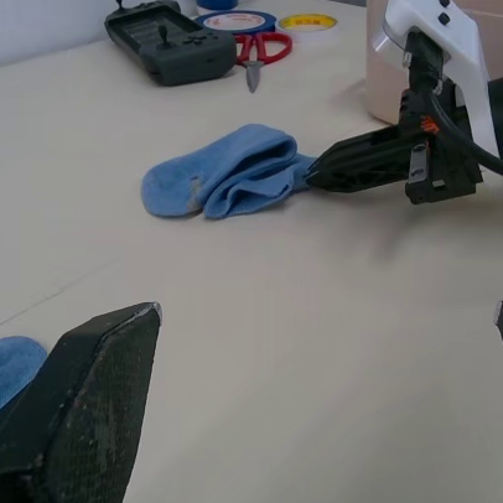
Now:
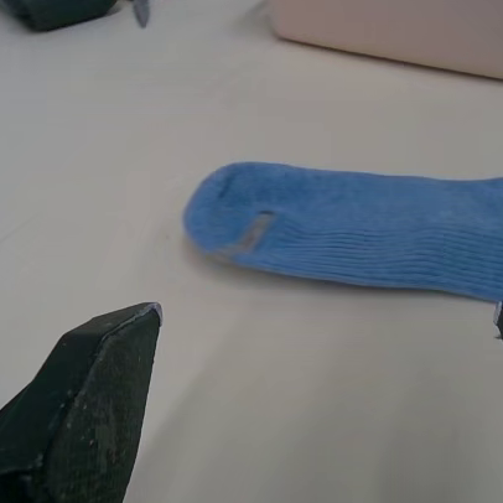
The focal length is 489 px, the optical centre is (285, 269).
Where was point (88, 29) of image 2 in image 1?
[205, 88]
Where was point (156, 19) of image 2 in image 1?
[265, 85]
